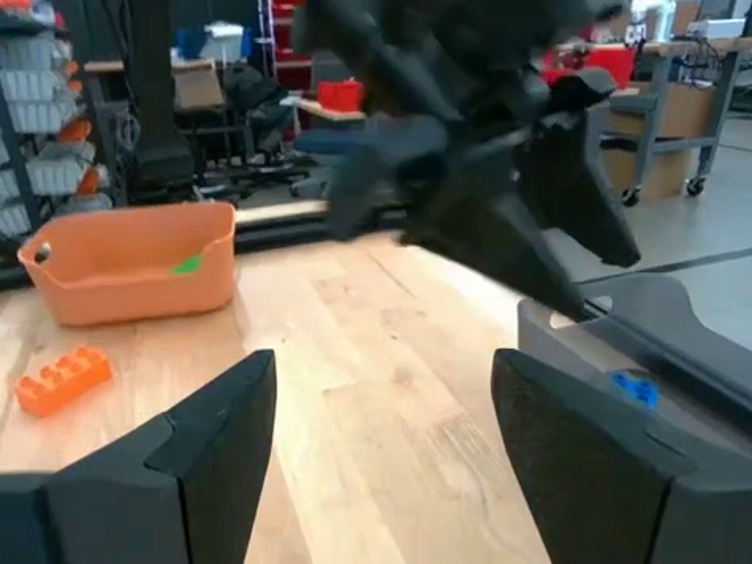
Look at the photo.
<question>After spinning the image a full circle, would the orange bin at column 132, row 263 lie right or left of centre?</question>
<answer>left</answer>
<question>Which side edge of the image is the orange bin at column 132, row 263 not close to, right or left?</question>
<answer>right</answer>
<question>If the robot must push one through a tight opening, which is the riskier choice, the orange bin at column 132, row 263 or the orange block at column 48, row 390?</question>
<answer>the orange bin</answer>
